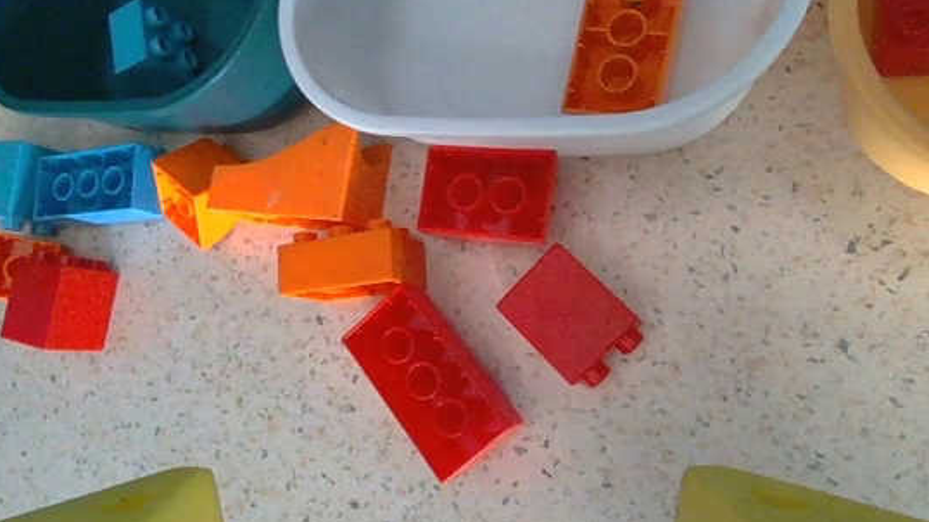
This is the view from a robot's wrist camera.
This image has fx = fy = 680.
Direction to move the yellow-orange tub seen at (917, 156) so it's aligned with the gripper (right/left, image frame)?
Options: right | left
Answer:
left
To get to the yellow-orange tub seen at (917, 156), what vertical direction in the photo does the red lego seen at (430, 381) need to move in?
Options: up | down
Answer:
up
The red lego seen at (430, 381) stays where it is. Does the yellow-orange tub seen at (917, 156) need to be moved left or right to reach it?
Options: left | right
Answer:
left
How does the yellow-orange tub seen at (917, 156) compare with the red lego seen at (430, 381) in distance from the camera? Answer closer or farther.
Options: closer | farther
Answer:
closer
